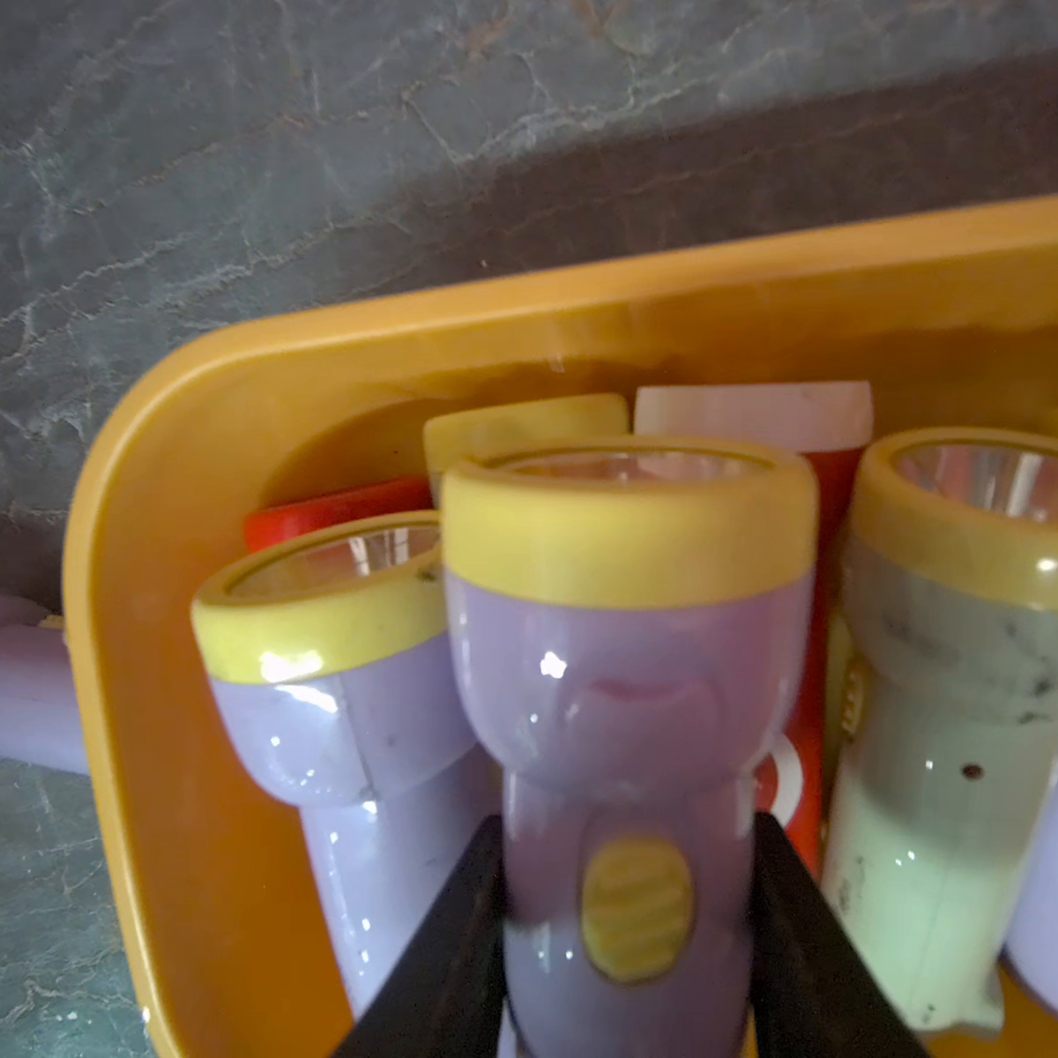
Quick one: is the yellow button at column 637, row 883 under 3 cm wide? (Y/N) Y
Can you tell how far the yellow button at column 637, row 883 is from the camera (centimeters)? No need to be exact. Looks like 7 cm.
